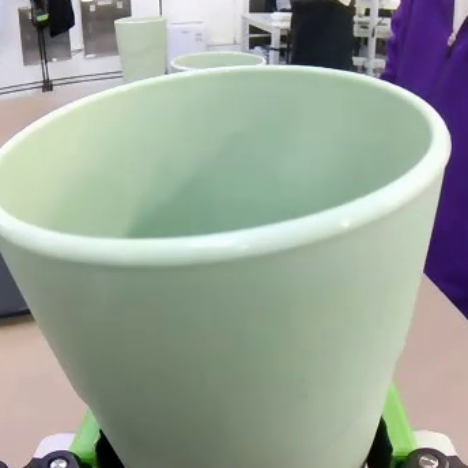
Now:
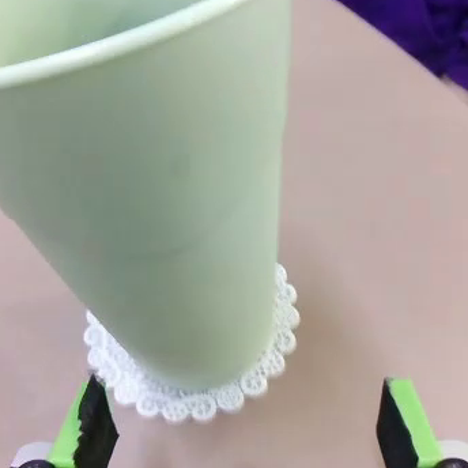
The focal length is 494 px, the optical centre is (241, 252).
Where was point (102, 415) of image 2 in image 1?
out of view
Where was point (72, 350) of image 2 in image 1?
out of view
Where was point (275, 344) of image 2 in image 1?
out of view
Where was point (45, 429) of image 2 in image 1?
out of view
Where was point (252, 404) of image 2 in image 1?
out of view
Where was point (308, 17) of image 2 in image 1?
hidden
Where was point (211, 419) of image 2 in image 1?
out of view
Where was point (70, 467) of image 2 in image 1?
on the gripper
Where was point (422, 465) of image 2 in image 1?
on the gripper
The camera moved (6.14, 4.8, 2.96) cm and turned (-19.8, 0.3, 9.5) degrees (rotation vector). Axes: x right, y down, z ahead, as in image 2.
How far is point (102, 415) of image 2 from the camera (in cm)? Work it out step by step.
Match in image 1: out of view, so can't triangulate
Estimated depth ~ 12.6 cm
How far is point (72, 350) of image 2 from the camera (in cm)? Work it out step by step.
Match in image 1: out of view, so can't triangulate
Estimated depth ~ 21.5 cm
